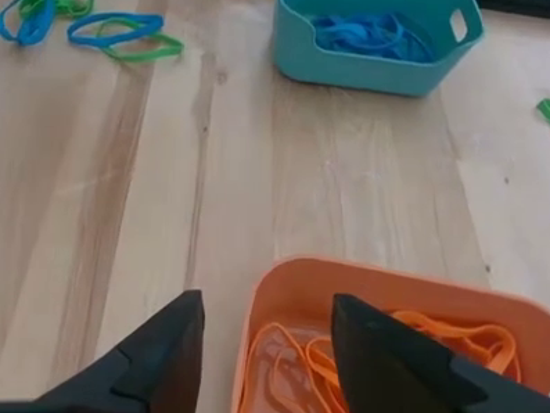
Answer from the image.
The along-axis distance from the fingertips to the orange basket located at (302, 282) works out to 100 millimeters.
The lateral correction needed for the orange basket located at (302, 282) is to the right.
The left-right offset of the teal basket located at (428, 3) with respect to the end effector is 158 millimeters right.
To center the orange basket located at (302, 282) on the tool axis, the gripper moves 25 millimeters right and 42 millimeters down.
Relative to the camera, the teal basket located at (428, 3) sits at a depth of 376 millimeters.
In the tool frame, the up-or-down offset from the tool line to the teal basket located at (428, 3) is 106 millimeters up.
